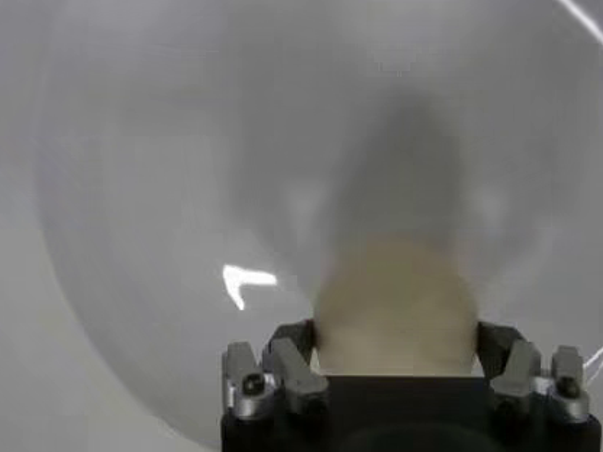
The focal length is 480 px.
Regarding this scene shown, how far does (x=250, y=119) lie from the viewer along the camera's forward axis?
0.829 feet

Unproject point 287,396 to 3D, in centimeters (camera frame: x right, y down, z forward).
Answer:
(-0.4, 5.3, 15.1)

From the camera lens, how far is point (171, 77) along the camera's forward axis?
249 mm

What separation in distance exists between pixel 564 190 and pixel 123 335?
0.819 feet

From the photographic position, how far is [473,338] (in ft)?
0.723

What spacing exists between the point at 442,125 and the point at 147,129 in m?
0.153

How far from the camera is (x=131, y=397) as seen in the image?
277mm

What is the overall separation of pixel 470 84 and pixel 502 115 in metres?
0.024

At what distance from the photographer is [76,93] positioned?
0.243 m

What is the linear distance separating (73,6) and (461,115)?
0.195m

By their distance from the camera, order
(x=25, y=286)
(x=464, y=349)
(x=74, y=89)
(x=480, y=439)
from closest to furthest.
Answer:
(x=480, y=439) → (x=464, y=349) → (x=74, y=89) → (x=25, y=286)

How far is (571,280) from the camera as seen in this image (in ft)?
0.822

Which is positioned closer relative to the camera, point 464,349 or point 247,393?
point 247,393

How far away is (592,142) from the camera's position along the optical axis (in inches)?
9.41

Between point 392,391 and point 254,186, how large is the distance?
138 millimetres

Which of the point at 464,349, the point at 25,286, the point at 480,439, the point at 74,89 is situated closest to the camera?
the point at 480,439

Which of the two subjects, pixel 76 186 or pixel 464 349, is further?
pixel 76 186

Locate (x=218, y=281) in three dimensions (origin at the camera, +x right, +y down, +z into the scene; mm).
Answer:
(-43, 30, 264)

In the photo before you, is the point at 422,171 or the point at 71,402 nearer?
the point at 422,171

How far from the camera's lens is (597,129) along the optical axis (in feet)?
0.779

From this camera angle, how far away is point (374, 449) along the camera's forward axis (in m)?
0.127

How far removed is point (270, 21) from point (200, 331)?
0.166m

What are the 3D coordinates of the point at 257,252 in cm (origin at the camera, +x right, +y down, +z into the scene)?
(-2.3, 1.4, 26.1)
